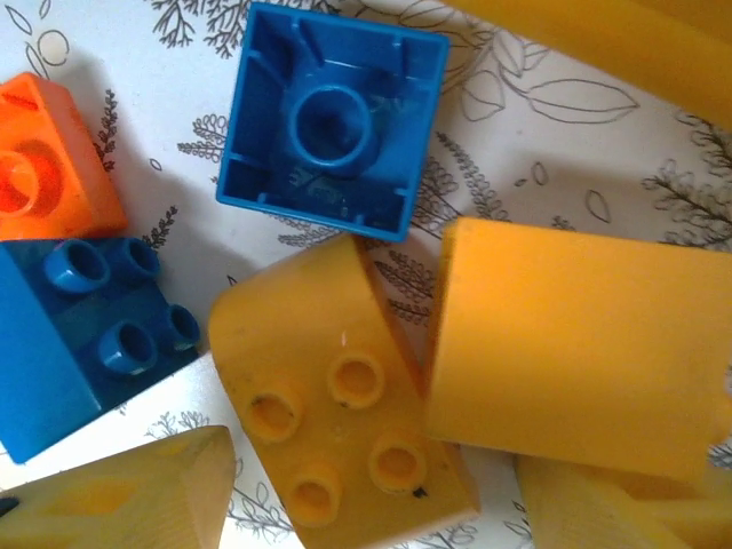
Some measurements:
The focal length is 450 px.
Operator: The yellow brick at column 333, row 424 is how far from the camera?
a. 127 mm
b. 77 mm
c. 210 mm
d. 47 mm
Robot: b. 77 mm
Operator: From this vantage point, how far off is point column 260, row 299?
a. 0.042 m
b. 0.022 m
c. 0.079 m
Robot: c. 0.079 m
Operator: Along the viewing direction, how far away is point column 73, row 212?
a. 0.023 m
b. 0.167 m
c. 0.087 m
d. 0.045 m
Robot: c. 0.087 m
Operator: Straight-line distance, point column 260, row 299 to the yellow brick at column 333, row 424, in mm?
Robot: 25 mm
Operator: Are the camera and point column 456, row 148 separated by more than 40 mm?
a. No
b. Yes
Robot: b. Yes
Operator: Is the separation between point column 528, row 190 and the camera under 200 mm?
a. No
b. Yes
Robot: b. Yes
